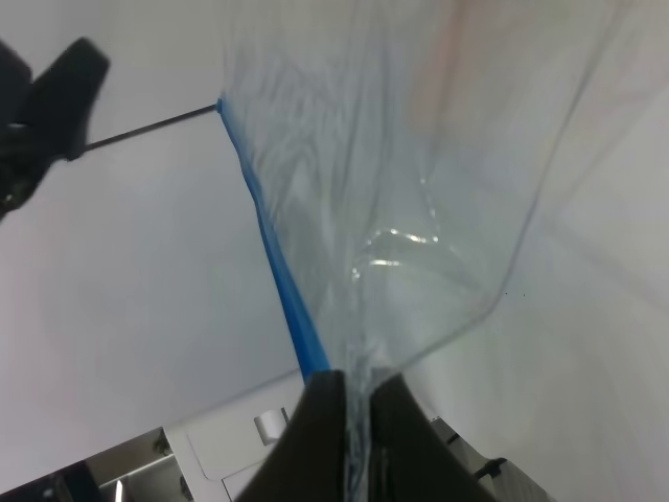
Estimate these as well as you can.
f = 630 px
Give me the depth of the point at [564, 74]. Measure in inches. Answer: 10.3 in
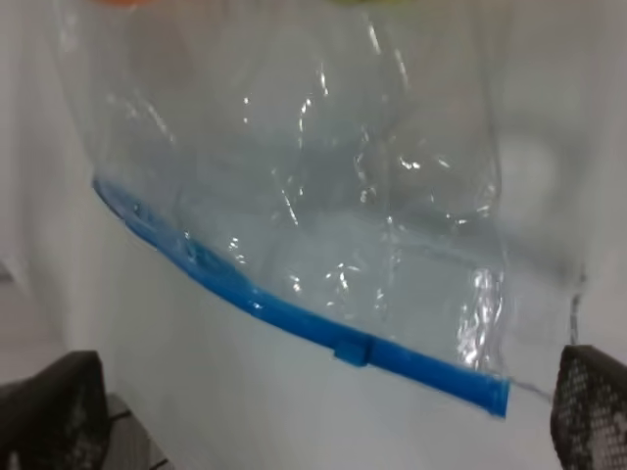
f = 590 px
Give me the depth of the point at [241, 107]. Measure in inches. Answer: 12.6 in
